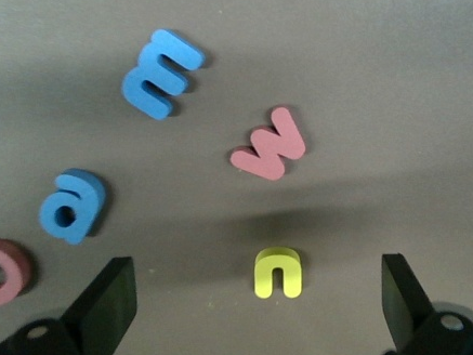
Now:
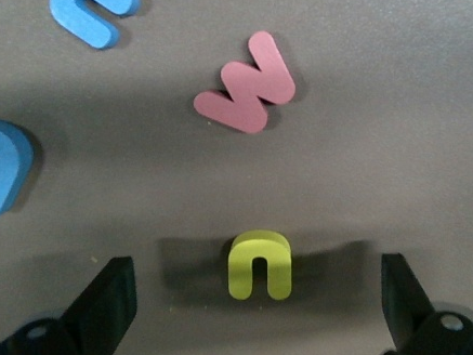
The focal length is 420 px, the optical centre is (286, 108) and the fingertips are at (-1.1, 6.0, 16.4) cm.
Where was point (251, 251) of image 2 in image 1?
[271, 263]
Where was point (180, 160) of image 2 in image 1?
[218, 198]
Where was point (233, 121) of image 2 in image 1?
[259, 171]
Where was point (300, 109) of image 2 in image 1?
[310, 159]
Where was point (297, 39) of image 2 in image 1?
[306, 109]
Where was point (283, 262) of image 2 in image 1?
[295, 270]
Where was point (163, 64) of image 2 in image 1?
[207, 128]
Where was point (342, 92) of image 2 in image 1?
[340, 146]
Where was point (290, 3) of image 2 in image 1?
[302, 82]
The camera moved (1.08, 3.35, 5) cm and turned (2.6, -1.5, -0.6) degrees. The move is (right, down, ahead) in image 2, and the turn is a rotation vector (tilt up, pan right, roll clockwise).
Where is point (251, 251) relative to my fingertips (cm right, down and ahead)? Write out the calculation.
In image 1: (271, 263)
Lens distortion: small
Without the rotation = (271, 263) rotated by (-2.6, 1.5, 0.6) degrees = (280, 285)
Disparity in y = 285 - 251 = 34 px
Pixels from centre = 285 - 108 = 177 px
Depth = (focal length * move down - pixels from centre * move ahead) / disparity = (420 * 3.35 - 177 * 5) / 34 = (1407 - 885) / 34 = 522 / 34 = 15.4 cm
Right of the camera = (x - centre x) * depth / focal length = (251 - 286) * 15.4 / 420 = -1.3 cm
Down from the camera = (y - centre y) * depth / focal length = (251 - 108) * 15.4 / 420 = 5.2 cm
From the fingertips = (right, down, depth) - fingertips = (-1.3, 5.2, 15.4) - (-1.1, 6.0, 16.4) = (-0.2, -0.8, -1.0) cm
If I closed now, would that point be between the fingertips? yes
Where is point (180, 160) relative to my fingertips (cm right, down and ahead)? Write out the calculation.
In image 1: (218, 198)
Lens distortion: small
Without the rotation = (218, 198) rotated by (-2.6, 1.5, 0.6) degrees = (228, 217)
Disparity in y = 217 - 160 = 57 px
Pixels from centre = 217 - 108 = 109 px
Depth = (focal length * move down - pixels from centre * move ahead) / disparity = (420 * 3.35 - 109 * 5) / 57 = (1407 - 545) / 57 = 862 / 57 = 15.1 cm
Right of the camera = (x - centre x) * depth / focal length = (180 - 286) * 15.1 / 420 = -3.8 cm
Down from the camera = (y - centre y) * depth / focal length = (160 - 108) * 15.1 / 420 = 1.9 cm
From the fingertips = (right, down, depth) - fingertips = (-3.8, 1.9, 15.1) - (-1.1, 6.0, 16.4) = (-2.7, -4.1, -1.3) cm
If I closed now, would that point be between the fingertips? no
